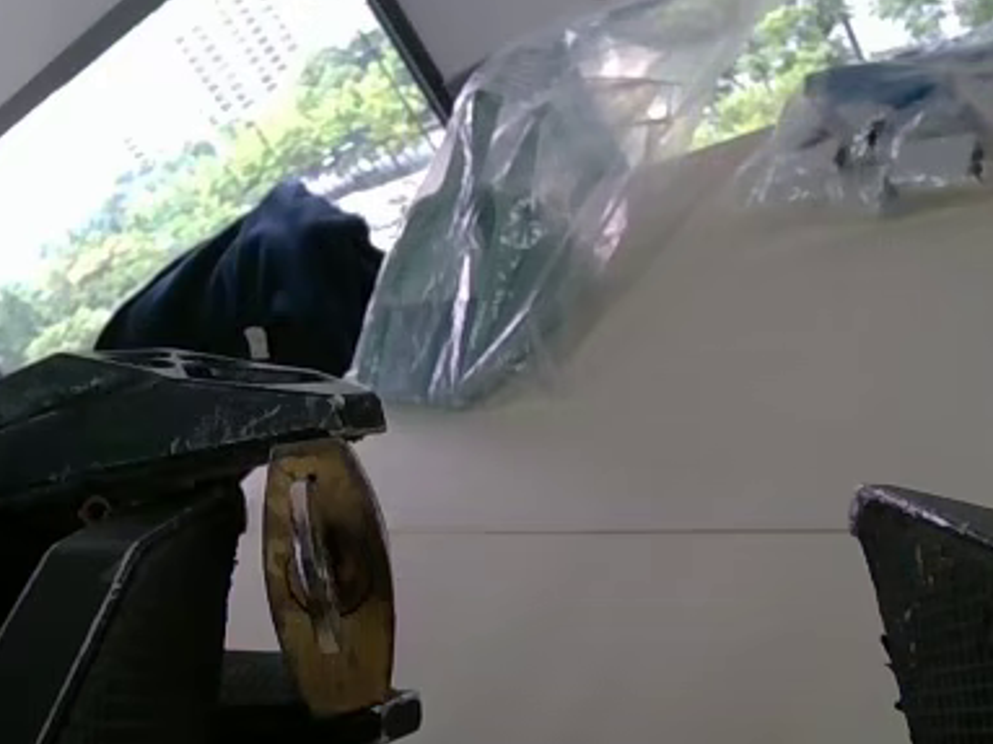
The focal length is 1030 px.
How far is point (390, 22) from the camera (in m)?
0.989
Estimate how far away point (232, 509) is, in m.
0.094
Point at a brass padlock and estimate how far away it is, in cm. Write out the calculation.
Location: (330, 579)
Edges: (269, 587), (389, 570)
Apparent size = √((389 - 269)² + (587 - 570)²) = 121 px
Physical size ≈ 1.4 cm
Depth = focal length · physical size / apparent size = 1030 · 1.4 / 121 = 11.9 cm
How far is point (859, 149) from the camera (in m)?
0.468
